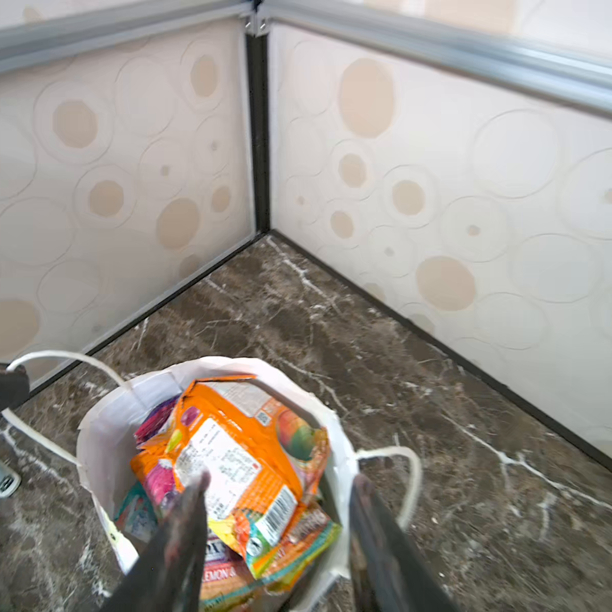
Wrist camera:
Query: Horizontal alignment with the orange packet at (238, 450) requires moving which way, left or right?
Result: Left
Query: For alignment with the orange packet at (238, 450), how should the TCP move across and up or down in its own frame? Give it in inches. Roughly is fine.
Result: Left 1 inch / down 5 inches
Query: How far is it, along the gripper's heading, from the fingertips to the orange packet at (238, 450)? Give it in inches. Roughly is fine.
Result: 5 inches
